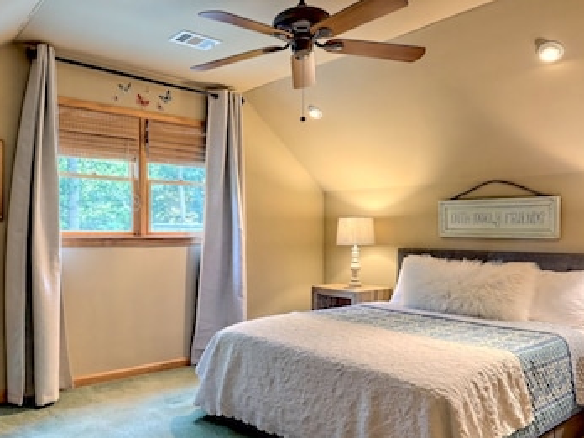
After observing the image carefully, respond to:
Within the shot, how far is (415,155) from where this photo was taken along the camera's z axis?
4434 millimetres

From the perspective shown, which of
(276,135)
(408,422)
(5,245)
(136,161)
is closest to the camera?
(408,422)

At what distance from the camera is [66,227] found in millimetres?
3706

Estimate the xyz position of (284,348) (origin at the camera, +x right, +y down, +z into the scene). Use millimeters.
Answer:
(-49, 697, 2721)

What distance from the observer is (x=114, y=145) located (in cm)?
397

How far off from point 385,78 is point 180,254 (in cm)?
218

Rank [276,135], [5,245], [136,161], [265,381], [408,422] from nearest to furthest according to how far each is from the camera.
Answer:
1. [408,422]
2. [265,381]
3. [5,245]
4. [136,161]
5. [276,135]

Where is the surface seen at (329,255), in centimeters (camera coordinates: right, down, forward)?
(38, 40, 551)

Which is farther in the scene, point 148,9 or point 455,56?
point 455,56

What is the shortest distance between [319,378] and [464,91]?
2.29m

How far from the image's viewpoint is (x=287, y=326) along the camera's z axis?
308cm

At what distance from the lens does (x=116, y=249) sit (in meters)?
3.96

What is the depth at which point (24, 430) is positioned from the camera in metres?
2.89

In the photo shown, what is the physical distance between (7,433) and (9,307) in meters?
0.83

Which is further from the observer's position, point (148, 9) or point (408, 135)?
point (408, 135)

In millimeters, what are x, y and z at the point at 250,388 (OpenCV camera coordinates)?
(-240, 958, 2830)

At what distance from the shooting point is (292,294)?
17.3ft

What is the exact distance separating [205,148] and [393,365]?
9.20 feet

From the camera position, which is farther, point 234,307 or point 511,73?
point 234,307

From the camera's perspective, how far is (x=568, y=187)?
388 centimetres

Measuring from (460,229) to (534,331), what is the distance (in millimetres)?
1364

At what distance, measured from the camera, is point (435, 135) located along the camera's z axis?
4146 mm

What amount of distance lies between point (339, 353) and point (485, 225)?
7.20ft
